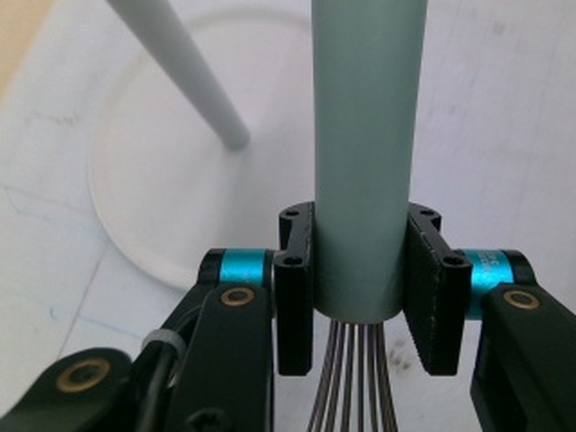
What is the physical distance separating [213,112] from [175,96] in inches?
3.03

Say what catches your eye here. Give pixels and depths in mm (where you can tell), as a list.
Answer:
- grey-green handle [360, 153]: 79 mm
- wires [351, 378]

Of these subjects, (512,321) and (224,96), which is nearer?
(512,321)

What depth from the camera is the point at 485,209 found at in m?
0.244

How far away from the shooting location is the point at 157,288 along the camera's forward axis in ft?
0.865

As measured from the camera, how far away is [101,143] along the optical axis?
0.928ft

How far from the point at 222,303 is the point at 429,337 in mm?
43

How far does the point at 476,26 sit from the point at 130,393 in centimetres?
31.6

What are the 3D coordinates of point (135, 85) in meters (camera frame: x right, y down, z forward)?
(-0.109, -0.094, 0.290)

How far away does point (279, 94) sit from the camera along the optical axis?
0.273 meters

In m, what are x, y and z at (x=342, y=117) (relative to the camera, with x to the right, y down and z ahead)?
(0.011, -0.020, 0.078)

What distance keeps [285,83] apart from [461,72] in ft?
0.411

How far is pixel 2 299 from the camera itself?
27.8 cm

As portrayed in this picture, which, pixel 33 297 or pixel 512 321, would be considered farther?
pixel 33 297

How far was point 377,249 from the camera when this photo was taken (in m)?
0.087

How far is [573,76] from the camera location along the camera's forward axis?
0.837 ft

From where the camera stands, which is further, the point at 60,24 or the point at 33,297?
the point at 60,24

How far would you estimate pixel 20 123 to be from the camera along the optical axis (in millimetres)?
310
